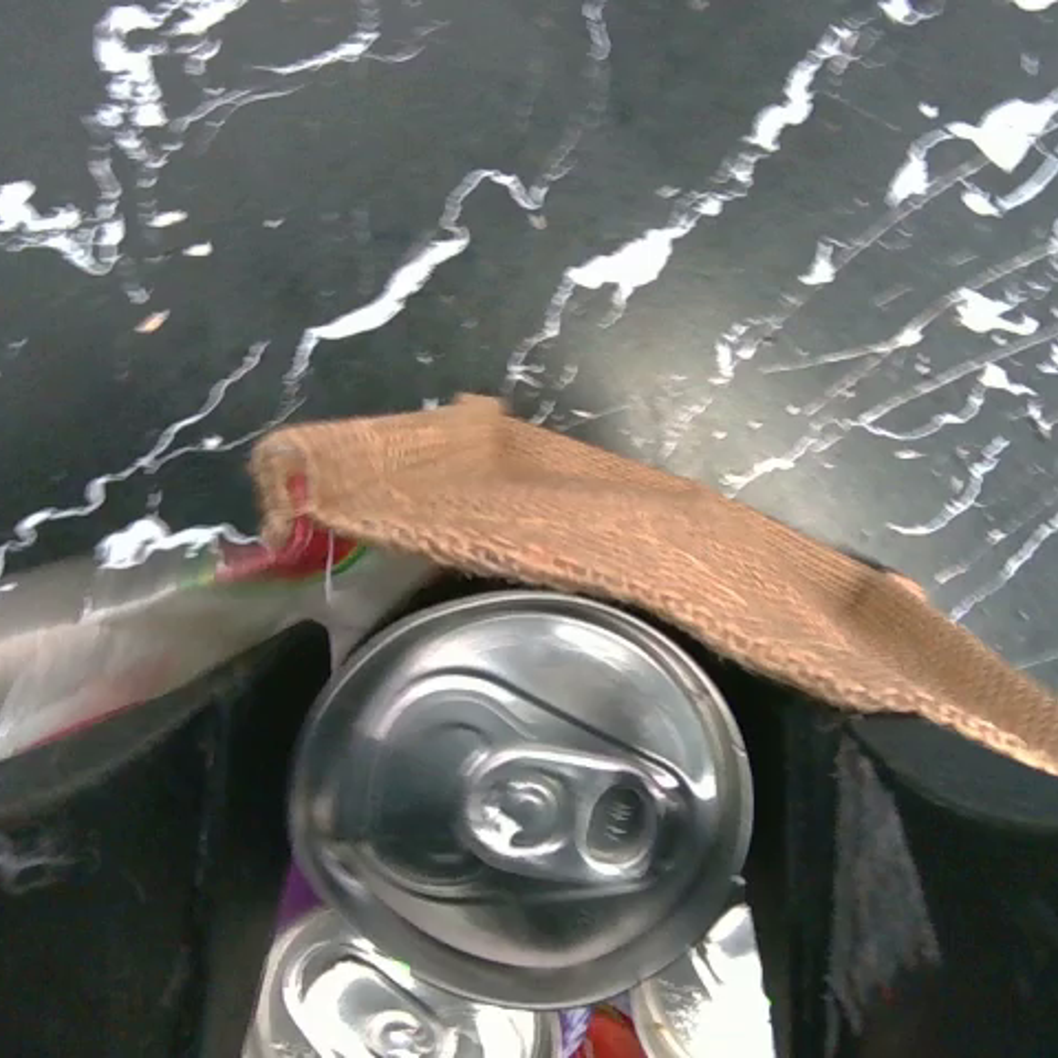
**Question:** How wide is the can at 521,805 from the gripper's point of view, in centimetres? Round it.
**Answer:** approx. 6 centimetres

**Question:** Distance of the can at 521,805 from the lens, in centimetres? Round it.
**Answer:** approx. 11 centimetres

